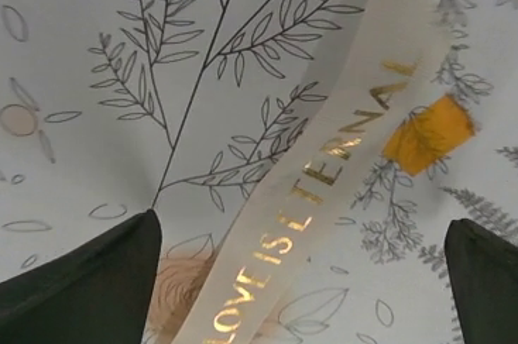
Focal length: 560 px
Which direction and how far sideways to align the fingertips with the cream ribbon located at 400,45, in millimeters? right 23 mm
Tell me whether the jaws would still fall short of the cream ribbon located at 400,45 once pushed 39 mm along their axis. nope
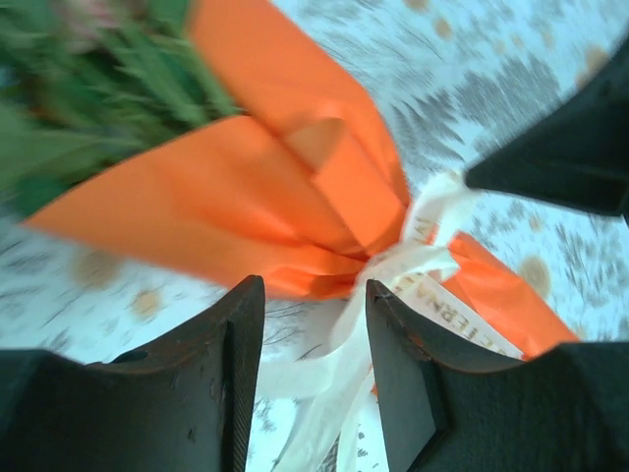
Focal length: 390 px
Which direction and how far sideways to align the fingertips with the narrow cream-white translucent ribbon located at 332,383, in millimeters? right 13 mm
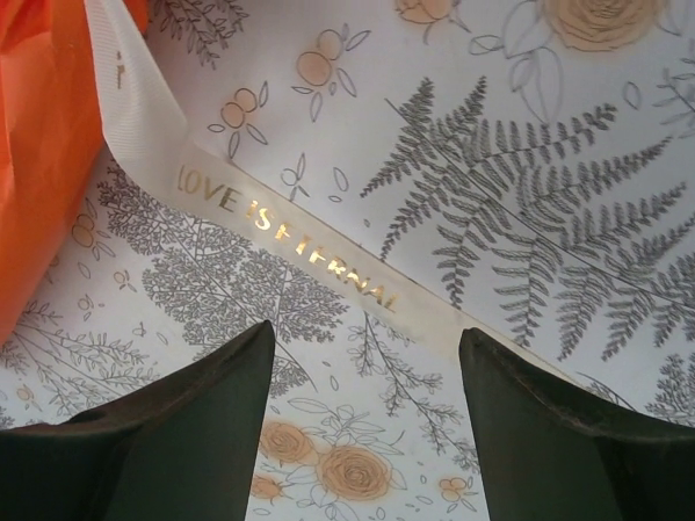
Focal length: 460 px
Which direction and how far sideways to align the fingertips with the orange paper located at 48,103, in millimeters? left 90 mm
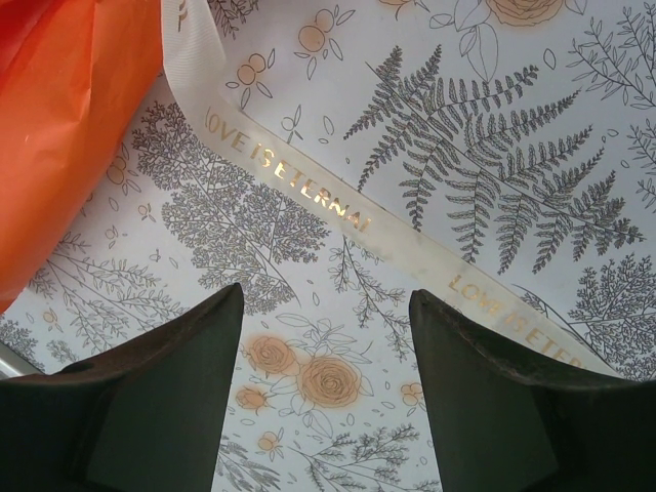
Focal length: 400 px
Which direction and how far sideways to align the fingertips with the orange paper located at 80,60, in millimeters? left 95 mm
